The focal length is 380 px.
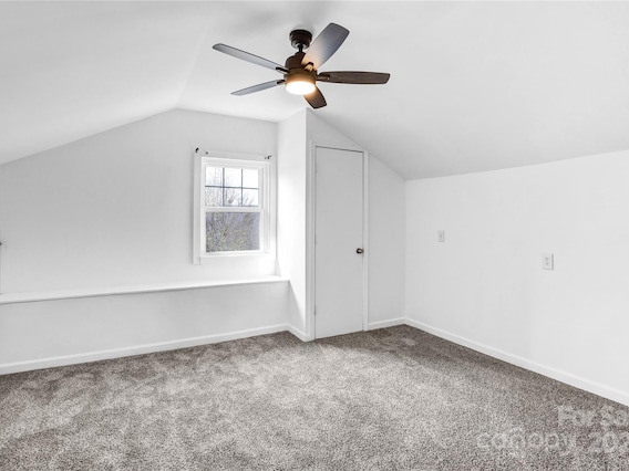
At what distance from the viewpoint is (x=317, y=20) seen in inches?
86.1

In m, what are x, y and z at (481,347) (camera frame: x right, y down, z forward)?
(1.58, 1.06, 3.60)

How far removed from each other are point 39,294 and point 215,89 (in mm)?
2371

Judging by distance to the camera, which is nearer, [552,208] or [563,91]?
[563,91]

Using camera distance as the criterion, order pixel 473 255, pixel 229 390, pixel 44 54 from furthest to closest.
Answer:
1. pixel 473 255
2. pixel 229 390
3. pixel 44 54

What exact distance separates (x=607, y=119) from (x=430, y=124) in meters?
1.25

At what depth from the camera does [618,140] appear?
250 cm

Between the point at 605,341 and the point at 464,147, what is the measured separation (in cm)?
182

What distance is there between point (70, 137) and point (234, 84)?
1.57m

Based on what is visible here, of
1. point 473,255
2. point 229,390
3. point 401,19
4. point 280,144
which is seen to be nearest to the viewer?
point 401,19

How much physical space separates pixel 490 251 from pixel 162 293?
3.11 m

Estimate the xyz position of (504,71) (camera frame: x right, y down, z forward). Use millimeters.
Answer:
(1189, -1029, 2378)

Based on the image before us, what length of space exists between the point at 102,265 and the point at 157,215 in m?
0.71

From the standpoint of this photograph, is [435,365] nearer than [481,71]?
No

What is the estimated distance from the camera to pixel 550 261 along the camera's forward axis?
3005 millimetres

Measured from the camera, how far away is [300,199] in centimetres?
401

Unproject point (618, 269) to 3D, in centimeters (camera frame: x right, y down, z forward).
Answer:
(209, 23, 260)

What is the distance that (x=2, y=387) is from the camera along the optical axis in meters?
2.86

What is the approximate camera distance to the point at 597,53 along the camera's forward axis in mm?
2006

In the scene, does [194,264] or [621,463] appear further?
[194,264]

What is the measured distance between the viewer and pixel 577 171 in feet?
9.25

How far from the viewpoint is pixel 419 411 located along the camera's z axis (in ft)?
8.17

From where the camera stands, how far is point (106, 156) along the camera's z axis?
3741 millimetres
